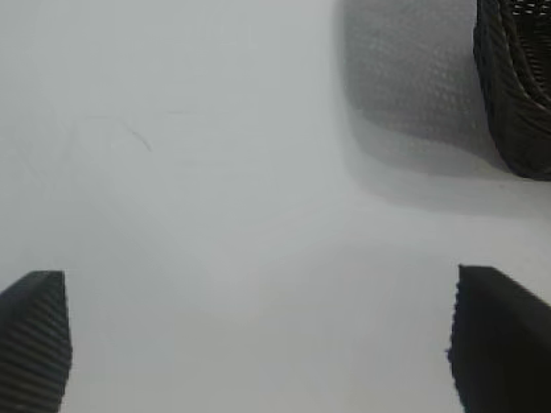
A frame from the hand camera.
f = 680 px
Looking through the camera, the surface at (436, 86) is about 47.7 centimetres away.
In camera coordinates, the surface at (271, 392) has a depth of 34.7 centimetres.
Of the surface at (138, 93) and the surface at (329, 376), nearest the camera position is the surface at (329, 376).
For the surface at (348, 126) versus the surface at (246, 400), the deeper object is the surface at (348, 126).
